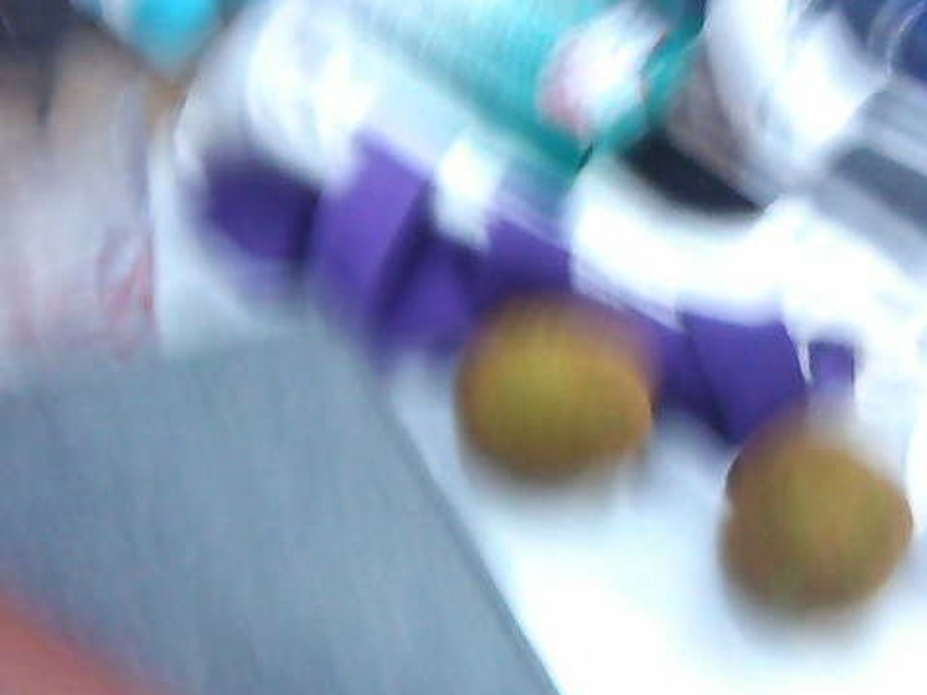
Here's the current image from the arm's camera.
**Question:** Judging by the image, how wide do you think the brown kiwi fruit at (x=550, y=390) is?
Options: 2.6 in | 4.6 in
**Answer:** 2.6 in

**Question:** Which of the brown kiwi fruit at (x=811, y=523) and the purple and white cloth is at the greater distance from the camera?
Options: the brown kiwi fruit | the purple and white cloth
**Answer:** the purple and white cloth

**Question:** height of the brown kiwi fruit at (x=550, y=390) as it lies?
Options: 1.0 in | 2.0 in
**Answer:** 2.0 in

